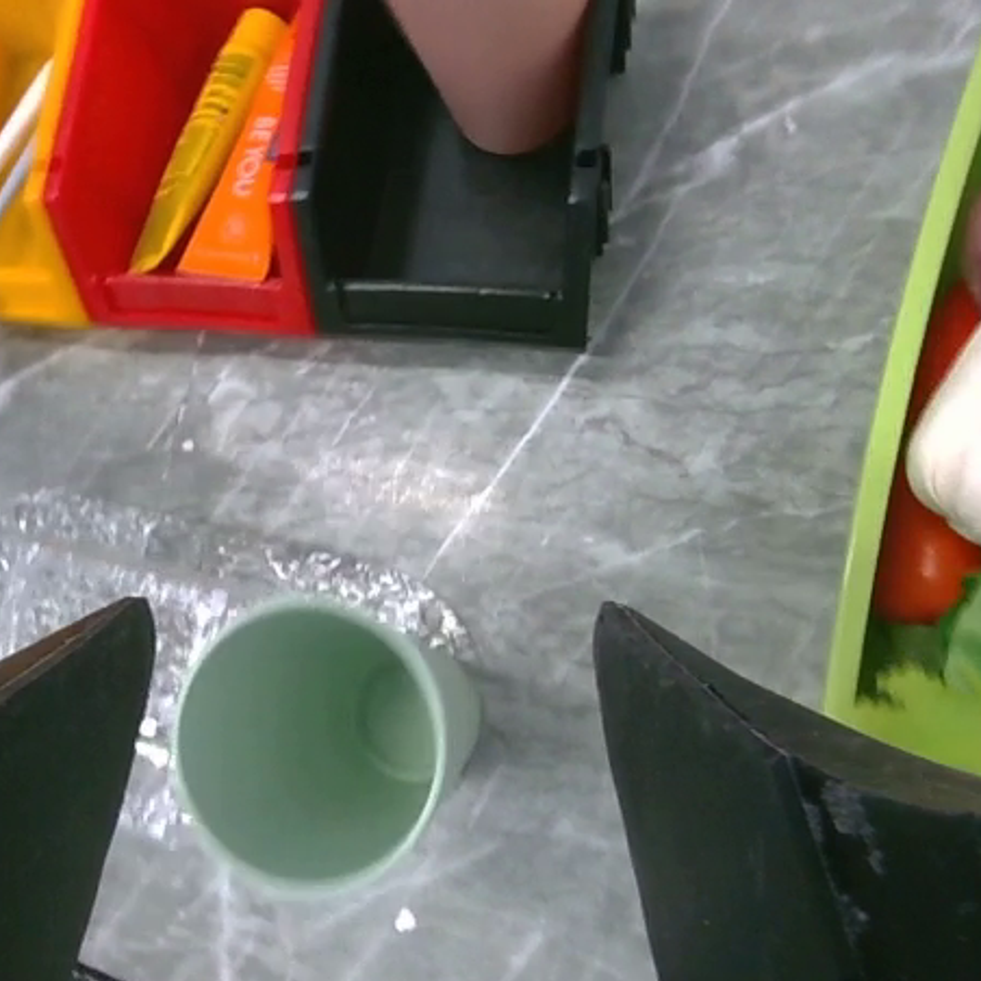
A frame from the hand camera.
(1) Could you estimate how far the orange toothpaste tube @ x=233, y=239 is from the fingertips of the gripper?
Solution: 0.288 m
(2) State the distance between the gripper fingertips and the green cup.
Solution: 0.211 m
